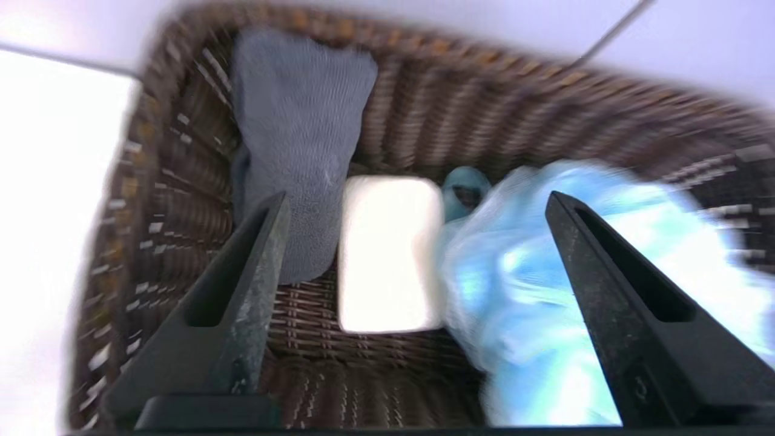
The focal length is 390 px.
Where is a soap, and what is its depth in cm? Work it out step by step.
Position in the image: (387, 254)
Opposite edges: (387, 333), (391, 176)
Size in pixels = sqrt((391 - 387)**2 + (333 - 176)**2) = 157 px
True size ~ 10.0 cm
Depth = focal length * true size / size in pixels = 390 * 10.0 / 157 = 24.8 cm
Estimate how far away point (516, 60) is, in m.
0.179
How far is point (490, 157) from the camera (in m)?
0.243
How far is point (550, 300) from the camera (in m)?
0.172
